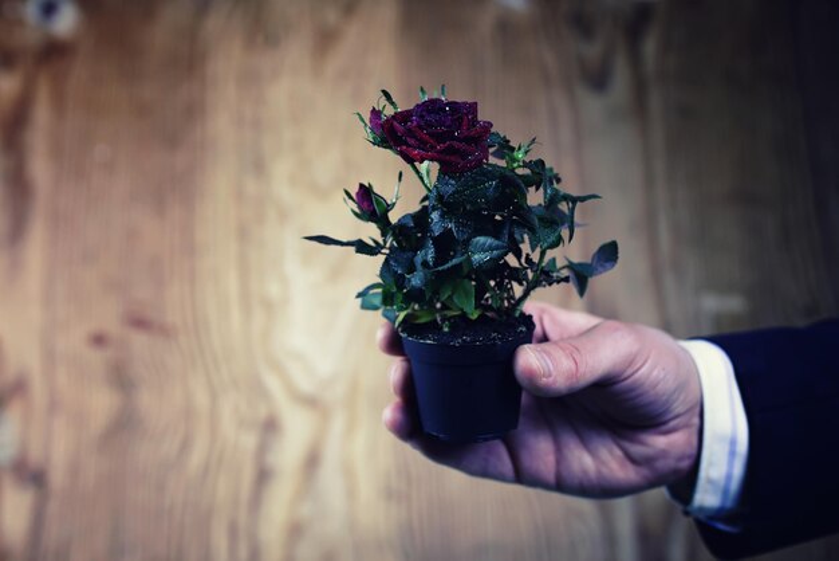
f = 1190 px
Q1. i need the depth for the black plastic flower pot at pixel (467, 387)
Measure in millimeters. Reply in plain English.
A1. The range from the camera to the black plastic flower pot at pixel (467, 387) is 516 mm.

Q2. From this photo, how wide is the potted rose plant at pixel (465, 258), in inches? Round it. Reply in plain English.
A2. The estimated width of the potted rose plant at pixel (465, 258) is 5 in.

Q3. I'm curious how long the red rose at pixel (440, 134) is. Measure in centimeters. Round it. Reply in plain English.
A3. Judging from the image, the red rose at pixel (440, 134) is about 4 cm long.

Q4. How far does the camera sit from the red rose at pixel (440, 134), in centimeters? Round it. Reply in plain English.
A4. From the viewpoint of this photo, the red rose at pixel (440, 134) is 49 cm away.

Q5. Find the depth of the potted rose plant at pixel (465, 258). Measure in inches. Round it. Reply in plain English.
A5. The estimated depth of the potted rose plant at pixel (465, 258) from the camera is 20 in.

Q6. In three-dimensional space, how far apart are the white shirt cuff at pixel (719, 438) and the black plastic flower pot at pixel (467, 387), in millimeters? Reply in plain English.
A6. The black plastic flower pot at pixel (467, 387) lies at a distance from the white shirt cuff at pixel (719, 438) of about 174 mm.

